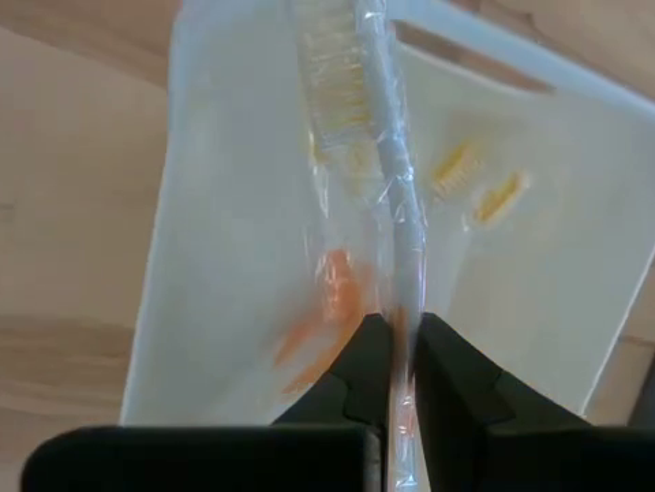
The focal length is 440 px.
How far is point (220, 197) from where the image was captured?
168 mm

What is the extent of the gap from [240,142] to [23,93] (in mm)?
66

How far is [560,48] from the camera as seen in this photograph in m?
0.187

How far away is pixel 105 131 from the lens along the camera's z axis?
15.4 cm

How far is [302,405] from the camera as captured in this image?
0.206ft

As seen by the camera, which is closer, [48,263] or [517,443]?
[517,443]

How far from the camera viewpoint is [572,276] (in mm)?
226

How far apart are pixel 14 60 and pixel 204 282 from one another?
91mm

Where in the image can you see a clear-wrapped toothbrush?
(384, 178)

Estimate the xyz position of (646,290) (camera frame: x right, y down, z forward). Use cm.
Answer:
(19.1, 2.7, 24.7)

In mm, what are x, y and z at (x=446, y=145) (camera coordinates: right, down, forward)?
(51, -43, 186)

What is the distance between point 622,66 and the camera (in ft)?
0.648

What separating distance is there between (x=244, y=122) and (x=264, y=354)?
0.309 feet

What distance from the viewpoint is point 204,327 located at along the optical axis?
0.593 feet

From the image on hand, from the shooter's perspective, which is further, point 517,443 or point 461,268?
point 461,268

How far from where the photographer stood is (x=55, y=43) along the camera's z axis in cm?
14.3

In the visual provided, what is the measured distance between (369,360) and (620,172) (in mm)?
205

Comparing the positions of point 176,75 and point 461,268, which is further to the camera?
point 461,268
